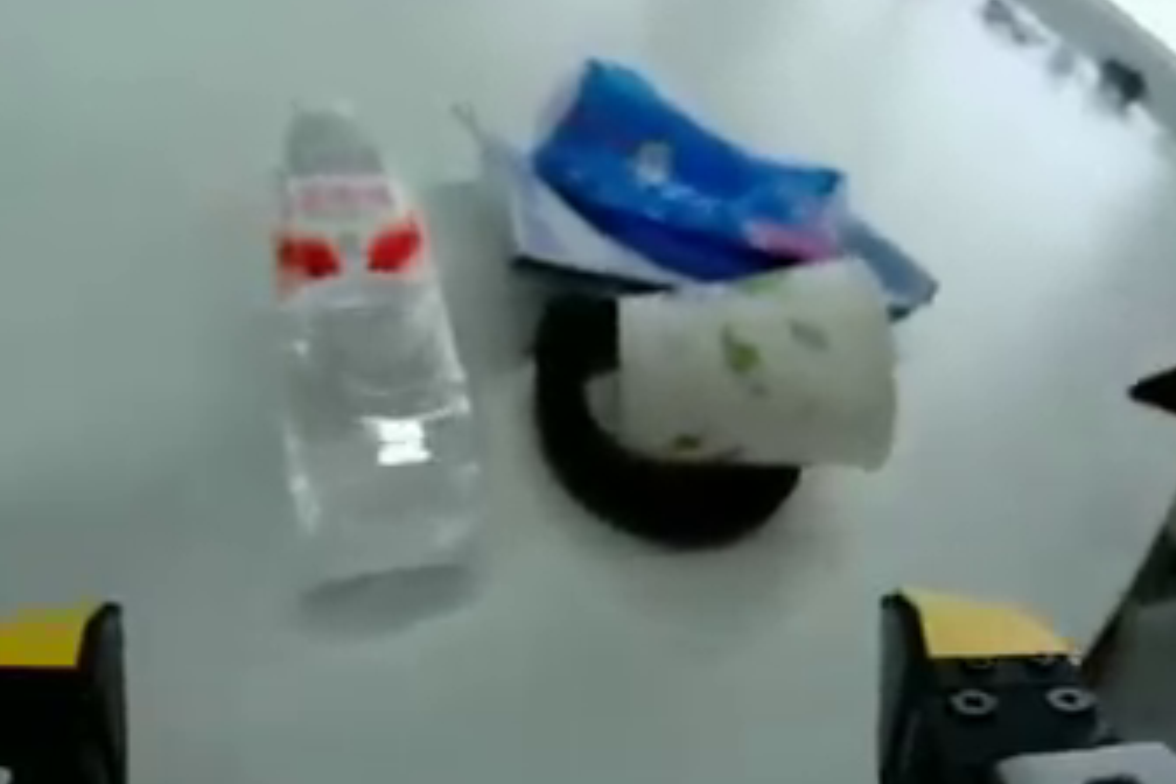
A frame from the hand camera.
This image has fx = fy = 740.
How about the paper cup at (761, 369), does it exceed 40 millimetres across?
yes
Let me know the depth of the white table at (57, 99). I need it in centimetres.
32 centimetres
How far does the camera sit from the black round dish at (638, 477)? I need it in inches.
9 inches
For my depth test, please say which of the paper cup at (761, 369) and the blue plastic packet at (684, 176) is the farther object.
the blue plastic packet
